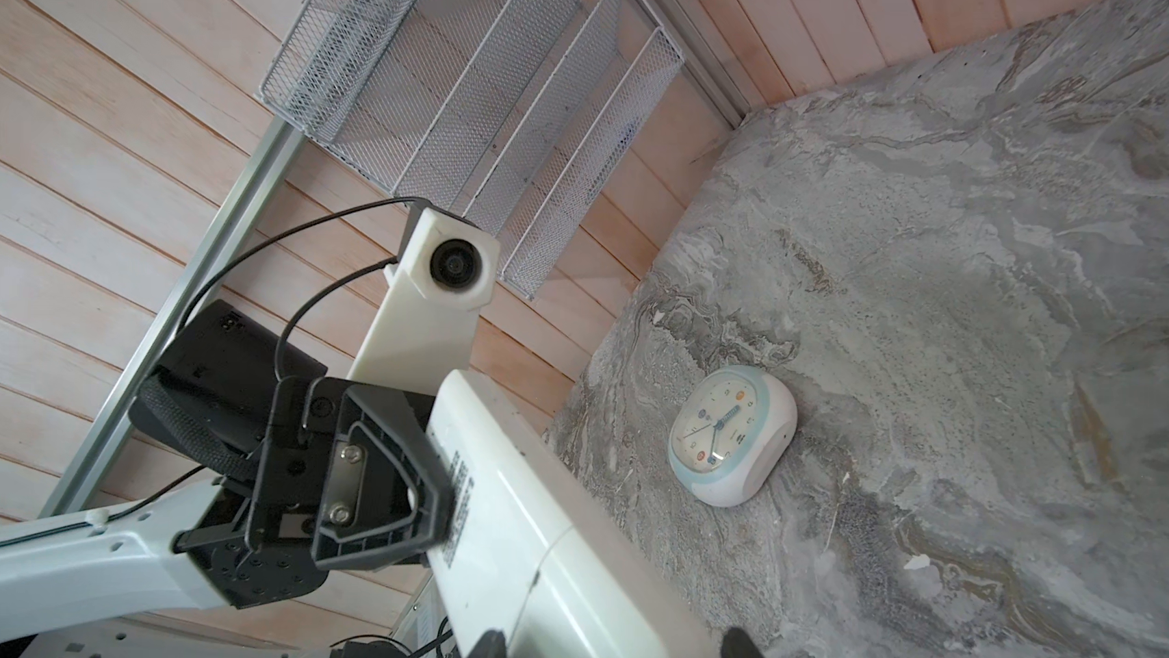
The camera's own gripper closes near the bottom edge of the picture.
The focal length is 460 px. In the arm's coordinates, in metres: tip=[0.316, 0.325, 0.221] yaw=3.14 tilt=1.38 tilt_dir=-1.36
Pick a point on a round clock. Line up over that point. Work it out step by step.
Round clock: pixel (733, 430)
Spot straight below the gripper: (606, 654)
Error right in the image ~ -0.045 m (as if seen from straight overhead; perspective puts the point's pixel right of the landing spot)
Error up in the image ~ 0.193 m
Image right, in the arm's axes = (cos(yaw), sin(yaw)) = (cos(3.14), sin(3.14)) = (-1.000, 0.002)
Image up, in the arm's axes = (-sin(yaw), cos(yaw)) = (-0.002, -1.000)
Move = error right * image right + error up * image up = -0.045 * (-1.000, 0.002) + 0.193 * (-0.002, -1.000) = (0.045, -0.193) m
Target = tip + move = (0.316, 0.325) + (0.045, -0.193) = (0.361, 0.132) m
Distance to move = sqrt(0.045**2 + (-0.193)**2) = 0.198 m
Lined up already (within 0.02 m)? 0.198 >= 0.02, so no
